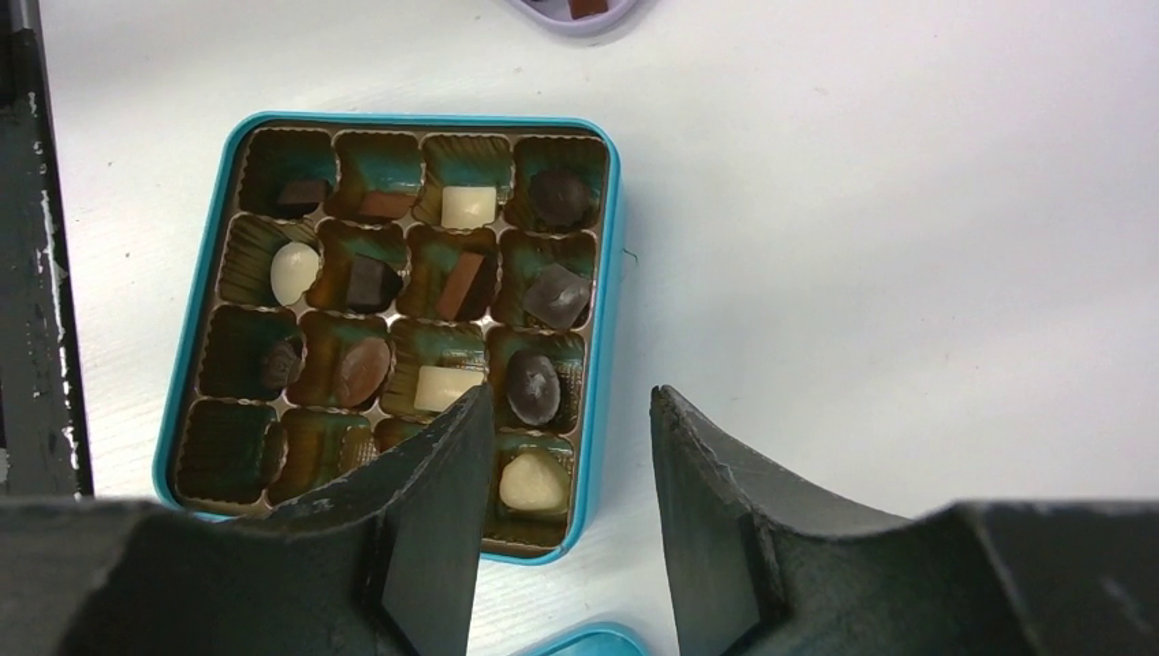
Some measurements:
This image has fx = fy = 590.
Operator: For this image, determine the depth of the teal box at (258, 440).
Robot: The teal box at (258, 440) sits about 25.9 centimeters away.
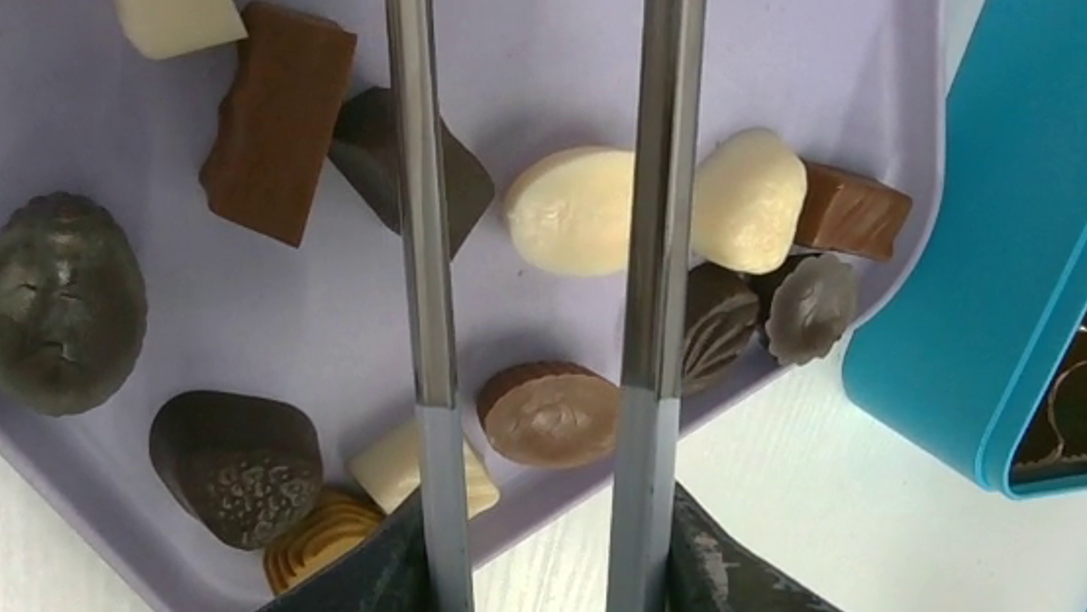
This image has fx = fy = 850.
Operator: For this image, determine the depth of the chocolate at (279, 112).
Robot: The chocolate at (279, 112) sits about 13.3 centimeters away.
